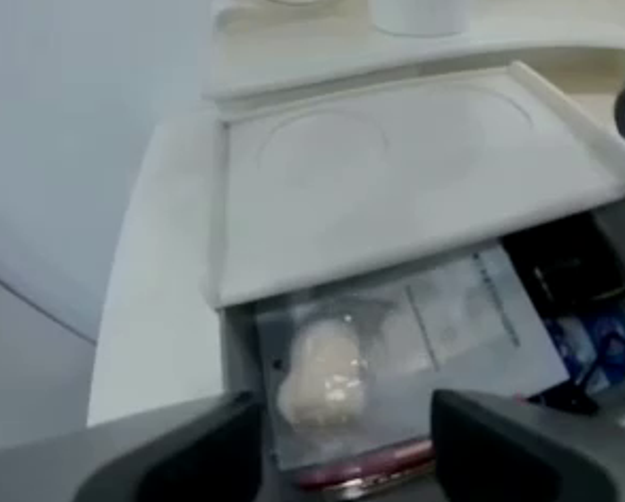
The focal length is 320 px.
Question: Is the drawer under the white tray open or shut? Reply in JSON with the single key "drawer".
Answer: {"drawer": "open"}

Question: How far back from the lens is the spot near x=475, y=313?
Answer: 0.166m

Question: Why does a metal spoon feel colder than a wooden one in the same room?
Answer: Metal conducts heat away from your hand faster than wood does.

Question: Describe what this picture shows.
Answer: A dark two-fingered gripper is in front of a white unit with a shallow tray on top and an open drawer holding a pale item in clear plastic, papers and some dark objects.

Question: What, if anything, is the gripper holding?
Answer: nothing

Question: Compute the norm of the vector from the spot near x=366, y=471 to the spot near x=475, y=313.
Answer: 0.101m

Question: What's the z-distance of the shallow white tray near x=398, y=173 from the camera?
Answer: 0.166m

